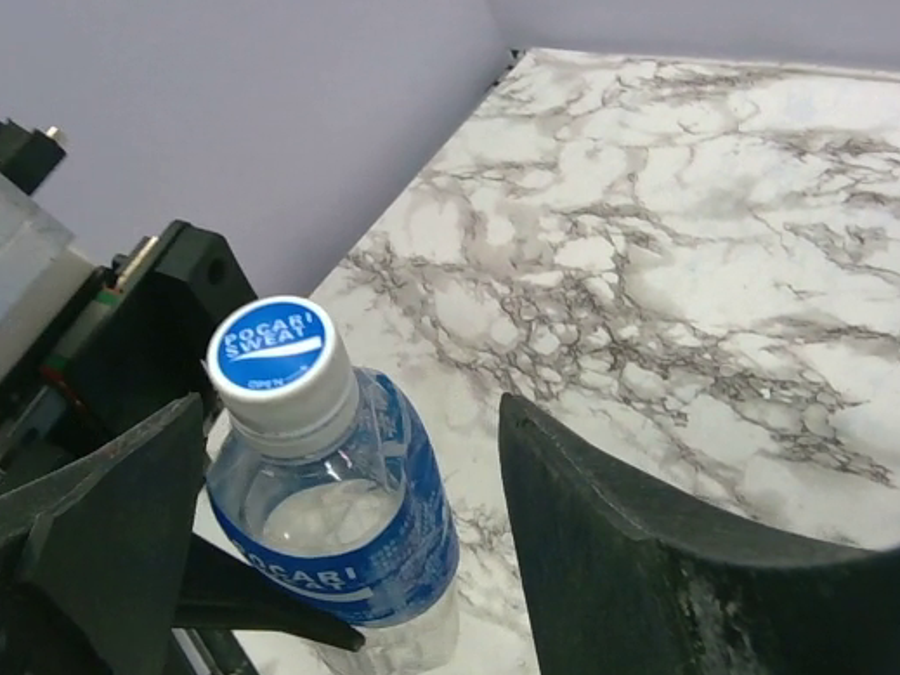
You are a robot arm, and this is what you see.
Up or down: where is the bottle in the image relative to the cap at pixel 278,363?
down
Hey, can you tell whether the cap at pixel 278,363 is left or right of the gripper in this picture?
left
